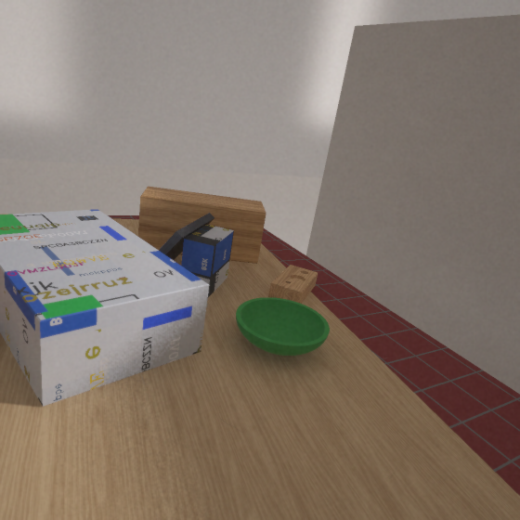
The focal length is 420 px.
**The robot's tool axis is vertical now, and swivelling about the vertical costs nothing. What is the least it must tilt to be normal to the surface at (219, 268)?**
90 deg

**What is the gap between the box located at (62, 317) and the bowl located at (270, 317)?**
32 mm

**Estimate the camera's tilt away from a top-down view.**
69 deg

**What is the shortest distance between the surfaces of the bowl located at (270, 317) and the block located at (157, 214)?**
150 mm

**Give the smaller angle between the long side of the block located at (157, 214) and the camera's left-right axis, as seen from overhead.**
6 deg

